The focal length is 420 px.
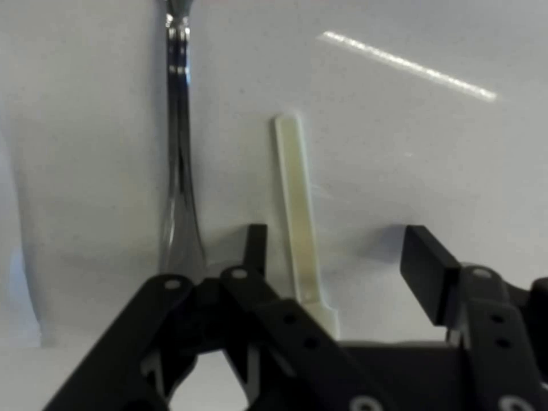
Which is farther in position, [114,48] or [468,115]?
[468,115]

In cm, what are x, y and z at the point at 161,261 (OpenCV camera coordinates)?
(-4.5, 2.2, 16.6)

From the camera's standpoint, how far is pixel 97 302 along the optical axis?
172mm

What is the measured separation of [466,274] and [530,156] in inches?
2.61

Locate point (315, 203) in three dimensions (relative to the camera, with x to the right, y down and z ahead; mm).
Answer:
(16, -1, 162)

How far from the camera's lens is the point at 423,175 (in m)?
0.161

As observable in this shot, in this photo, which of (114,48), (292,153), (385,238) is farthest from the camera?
(385,238)

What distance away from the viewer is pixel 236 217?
16.1 cm

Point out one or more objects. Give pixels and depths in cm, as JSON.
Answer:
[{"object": "pale utensil", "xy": [298, 212], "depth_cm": 16.3}]

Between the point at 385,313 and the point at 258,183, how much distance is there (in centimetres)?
8.7

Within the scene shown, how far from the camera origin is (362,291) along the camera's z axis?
0.184 m

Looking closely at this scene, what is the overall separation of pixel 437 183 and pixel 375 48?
58mm

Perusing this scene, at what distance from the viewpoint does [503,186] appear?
167 millimetres

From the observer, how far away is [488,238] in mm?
177

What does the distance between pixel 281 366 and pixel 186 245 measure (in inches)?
3.48

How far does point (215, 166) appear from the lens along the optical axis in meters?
0.151

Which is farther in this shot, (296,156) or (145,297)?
(296,156)

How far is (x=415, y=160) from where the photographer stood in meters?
0.158
